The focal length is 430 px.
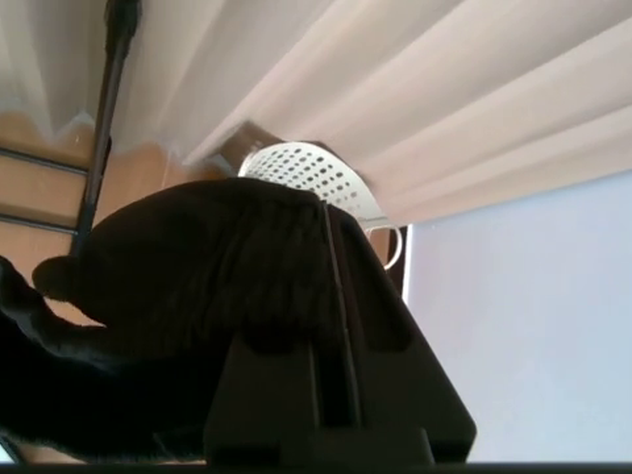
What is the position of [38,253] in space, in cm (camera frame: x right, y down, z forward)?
(-70.2, 4.2, 100.9)

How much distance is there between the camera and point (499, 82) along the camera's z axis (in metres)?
0.715

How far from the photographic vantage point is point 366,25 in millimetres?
641

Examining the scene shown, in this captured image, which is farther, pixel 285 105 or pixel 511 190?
pixel 511 190

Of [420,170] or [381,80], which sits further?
[420,170]

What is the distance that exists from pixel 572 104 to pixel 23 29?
0.949m

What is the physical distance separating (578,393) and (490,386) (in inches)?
8.85

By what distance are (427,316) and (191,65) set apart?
1024 mm

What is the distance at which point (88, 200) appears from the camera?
1.033m

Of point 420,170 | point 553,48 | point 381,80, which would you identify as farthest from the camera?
point 420,170

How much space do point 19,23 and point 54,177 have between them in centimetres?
46.8

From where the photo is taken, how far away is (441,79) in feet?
2.403

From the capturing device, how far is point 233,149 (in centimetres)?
119.5

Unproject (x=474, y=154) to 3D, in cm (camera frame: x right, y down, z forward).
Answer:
(35.3, -18.4, 97.9)

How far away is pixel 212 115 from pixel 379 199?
60.7cm

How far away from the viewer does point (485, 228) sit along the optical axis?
1.272 m

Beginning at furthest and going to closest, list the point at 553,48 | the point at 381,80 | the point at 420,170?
the point at 420,170 → the point at 381,80 → the point at 553,48

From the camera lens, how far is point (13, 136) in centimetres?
102.4

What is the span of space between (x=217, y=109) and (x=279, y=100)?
0.458ft

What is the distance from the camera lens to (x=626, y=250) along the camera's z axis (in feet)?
3.100

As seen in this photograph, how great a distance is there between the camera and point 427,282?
143.5cm

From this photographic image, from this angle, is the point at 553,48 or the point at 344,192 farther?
the point at 344,192

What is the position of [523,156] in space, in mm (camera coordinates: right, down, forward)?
(443, -174, 947)
